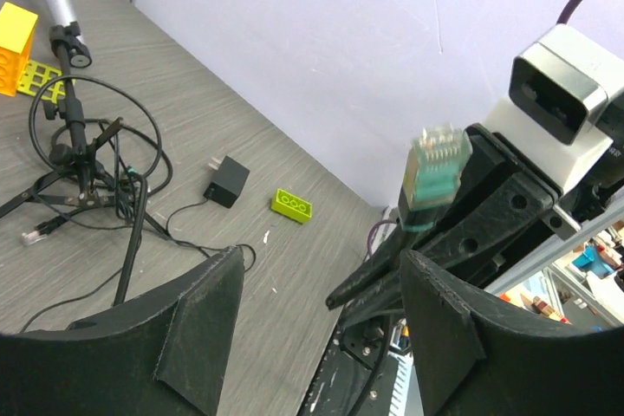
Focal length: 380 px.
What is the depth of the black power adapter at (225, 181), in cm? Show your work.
True span ≈ 4.4 cm
Opposite edges: (213, 175), (242, 189)
Span in the image = √((242 - 213)² + (189 - 175)²) = 32 px
Distance from the camera = focal length × true span / span in the image = 380 × 4.4 / 32 = 52.3 cm
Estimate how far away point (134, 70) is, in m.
0.622
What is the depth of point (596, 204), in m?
0.275
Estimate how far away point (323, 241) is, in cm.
61.8
